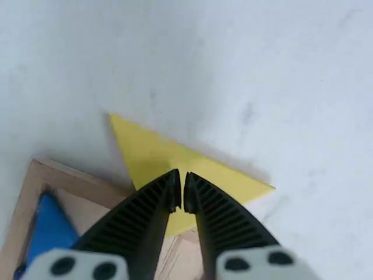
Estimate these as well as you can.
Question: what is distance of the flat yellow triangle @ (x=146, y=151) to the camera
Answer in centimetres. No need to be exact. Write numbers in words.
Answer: fifteen centimetres

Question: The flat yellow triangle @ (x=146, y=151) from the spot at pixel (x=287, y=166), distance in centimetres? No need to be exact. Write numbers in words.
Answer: eight centimetres

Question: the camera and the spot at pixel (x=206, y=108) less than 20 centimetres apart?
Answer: yep

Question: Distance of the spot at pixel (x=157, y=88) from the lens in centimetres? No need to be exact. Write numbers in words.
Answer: fifteen centimetres

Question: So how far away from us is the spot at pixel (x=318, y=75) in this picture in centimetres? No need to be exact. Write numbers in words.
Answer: fifteen centimetres

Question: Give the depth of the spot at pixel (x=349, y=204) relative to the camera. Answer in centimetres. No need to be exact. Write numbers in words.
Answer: sixteen centimetres

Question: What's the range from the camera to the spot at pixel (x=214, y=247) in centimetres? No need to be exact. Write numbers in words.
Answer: eight centimetres

